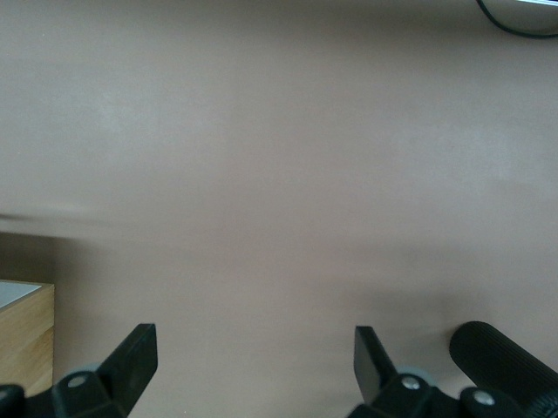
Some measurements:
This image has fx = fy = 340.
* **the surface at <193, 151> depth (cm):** 55
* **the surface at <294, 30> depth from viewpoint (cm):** 53
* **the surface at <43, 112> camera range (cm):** 53
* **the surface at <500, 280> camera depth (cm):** 60
